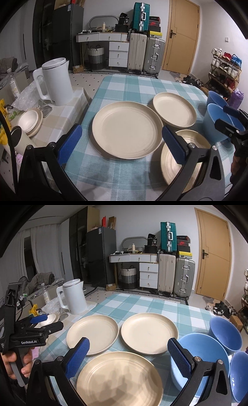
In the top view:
**Question:** Relative to the white kettle at 57,83, how far back does the spot at pixel 130,31 sit (m)? Digits only.
**Answer:** 1.203

**Question:** Let me know the depth of the spot at pixel 201,119. Measure in m. Digits only.
**Answer:** 0.342

**Question:** I'd like the distance from the camera to the spot at pixel 183,122. Measure in m. Digits only.
**Answer:** 0.326

**Question:** In terms of distance from the camera, does the spot at pixel 79,116 exceed the spot at pixel 146,112? (Y/N)
**Answer:** Y

